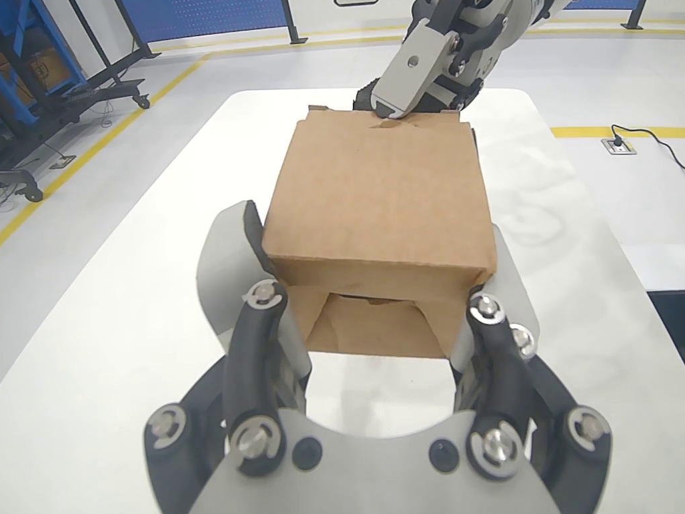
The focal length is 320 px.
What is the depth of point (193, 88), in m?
2.295
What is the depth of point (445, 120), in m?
0.141
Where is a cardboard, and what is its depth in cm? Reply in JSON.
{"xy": [380, 237], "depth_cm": 10.3}
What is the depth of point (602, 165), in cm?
136.6
